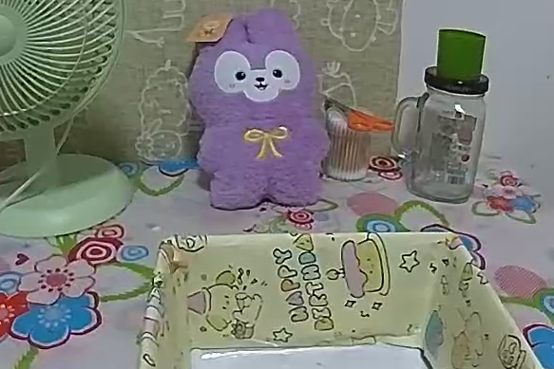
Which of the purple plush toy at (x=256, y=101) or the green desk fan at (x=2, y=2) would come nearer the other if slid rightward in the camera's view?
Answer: the green desk fan
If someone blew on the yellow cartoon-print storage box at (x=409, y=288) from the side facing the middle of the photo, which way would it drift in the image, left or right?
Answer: right
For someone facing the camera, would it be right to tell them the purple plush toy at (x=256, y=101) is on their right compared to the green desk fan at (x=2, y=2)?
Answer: no
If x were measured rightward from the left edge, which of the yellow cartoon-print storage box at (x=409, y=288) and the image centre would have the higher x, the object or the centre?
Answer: the object
